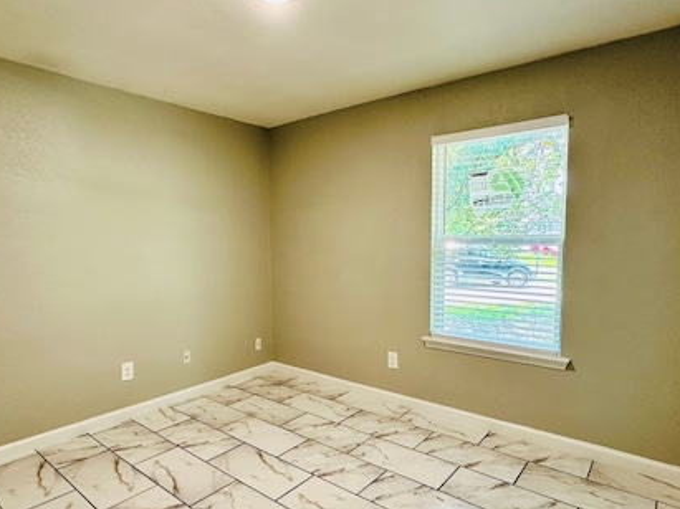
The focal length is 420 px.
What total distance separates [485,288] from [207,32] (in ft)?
7.58

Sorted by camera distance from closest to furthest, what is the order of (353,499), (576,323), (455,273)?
(353,499) < (576,323) < (455,273)

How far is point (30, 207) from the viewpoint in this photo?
2.58 meters

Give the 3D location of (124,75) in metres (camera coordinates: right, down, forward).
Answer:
(-1.43, -1.18, 2.77)

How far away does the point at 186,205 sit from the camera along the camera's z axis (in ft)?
11.3

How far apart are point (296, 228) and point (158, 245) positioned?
126 cm

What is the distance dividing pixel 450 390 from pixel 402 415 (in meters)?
0.41

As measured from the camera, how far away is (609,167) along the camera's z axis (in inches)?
98.1

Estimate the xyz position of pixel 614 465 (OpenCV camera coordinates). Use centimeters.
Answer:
(159, 123, 246)

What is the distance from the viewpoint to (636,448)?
95.2 inches

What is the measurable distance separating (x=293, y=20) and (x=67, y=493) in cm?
271

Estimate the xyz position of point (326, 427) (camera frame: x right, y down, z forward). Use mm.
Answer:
(-104, 1244, 2948)

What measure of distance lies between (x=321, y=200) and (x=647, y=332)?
8.22 ft

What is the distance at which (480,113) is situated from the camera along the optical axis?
2928 millimetres

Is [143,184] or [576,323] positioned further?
[143,184]

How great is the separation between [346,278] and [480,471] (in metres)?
1.80

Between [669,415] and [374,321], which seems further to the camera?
[374,321]

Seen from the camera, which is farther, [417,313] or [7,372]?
[417,313]

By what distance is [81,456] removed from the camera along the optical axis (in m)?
2.47

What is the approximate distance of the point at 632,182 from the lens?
242 cm

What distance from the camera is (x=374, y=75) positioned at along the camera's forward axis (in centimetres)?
290

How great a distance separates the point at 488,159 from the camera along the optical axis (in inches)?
115

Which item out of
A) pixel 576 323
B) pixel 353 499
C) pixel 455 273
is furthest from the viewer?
pixel 455 273
